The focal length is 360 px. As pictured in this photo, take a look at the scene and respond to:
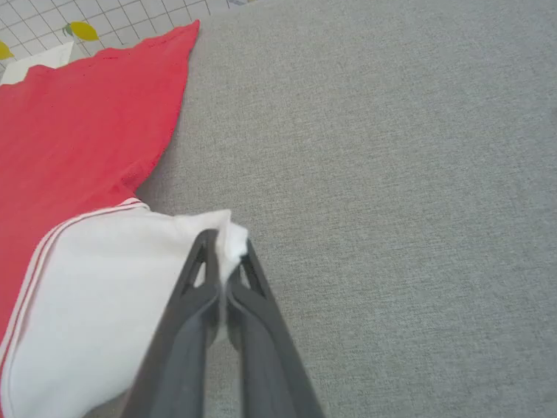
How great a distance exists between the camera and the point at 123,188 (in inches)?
10.13

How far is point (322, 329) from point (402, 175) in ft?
0.39

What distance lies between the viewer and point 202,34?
15.59 inches

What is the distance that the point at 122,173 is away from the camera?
264 millimetres

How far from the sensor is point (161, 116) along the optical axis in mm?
311

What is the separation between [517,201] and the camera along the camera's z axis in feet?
0.83

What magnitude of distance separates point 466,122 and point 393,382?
18.7 centimetres

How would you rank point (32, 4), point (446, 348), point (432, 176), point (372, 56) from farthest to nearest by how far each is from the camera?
point (32, 4) > point (372, 56) > point (432, 176) > point (446, 348)

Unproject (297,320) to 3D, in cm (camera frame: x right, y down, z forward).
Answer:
(1.1, 6.7, 22.8)

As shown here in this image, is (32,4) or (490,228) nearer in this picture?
(490,228)

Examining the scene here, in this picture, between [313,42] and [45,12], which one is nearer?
[313,42]

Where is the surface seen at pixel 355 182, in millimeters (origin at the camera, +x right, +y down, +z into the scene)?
(52, -19, 268)

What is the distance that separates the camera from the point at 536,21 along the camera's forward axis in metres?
0.33

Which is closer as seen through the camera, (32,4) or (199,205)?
(199,205)

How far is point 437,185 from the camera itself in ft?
0.87

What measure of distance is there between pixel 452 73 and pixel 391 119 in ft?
0.22

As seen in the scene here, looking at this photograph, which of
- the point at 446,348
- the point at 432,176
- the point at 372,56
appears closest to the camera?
the point at 446,348

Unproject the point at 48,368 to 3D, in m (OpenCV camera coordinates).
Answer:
(-0.089, 0.063, 0.129)

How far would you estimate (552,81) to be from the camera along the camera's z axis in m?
0.30

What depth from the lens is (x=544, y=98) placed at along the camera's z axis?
0.29 m

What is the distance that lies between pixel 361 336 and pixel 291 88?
0.668 feet

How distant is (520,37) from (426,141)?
132 millimetres

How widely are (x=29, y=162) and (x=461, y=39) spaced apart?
0.39m
